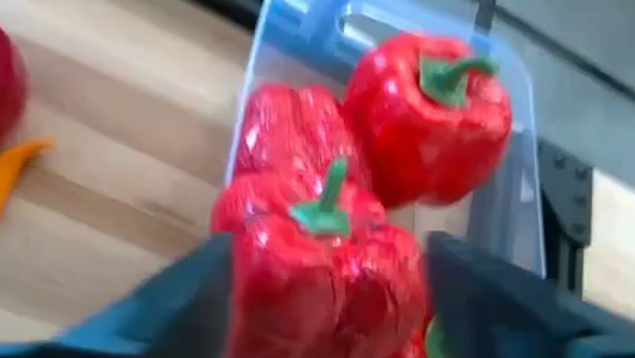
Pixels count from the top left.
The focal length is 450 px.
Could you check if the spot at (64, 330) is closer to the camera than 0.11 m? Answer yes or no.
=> no
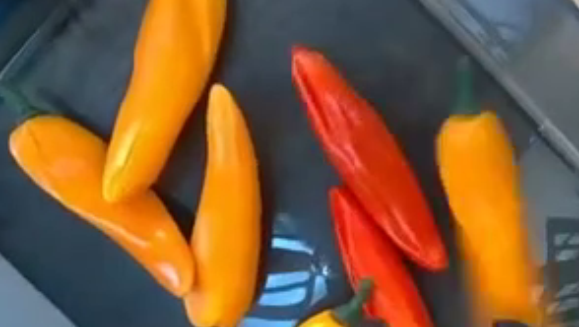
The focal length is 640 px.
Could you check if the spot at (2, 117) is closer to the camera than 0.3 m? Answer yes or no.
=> yes
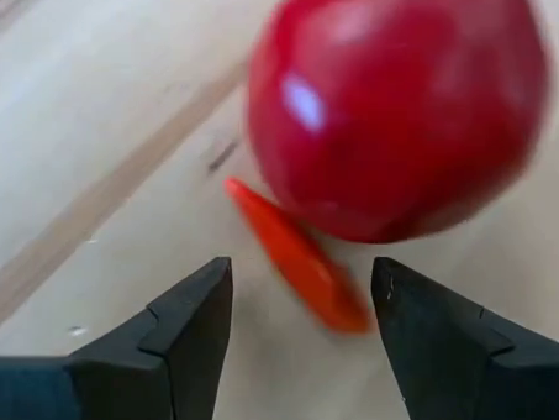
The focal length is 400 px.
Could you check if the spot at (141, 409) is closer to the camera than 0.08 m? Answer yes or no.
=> yes
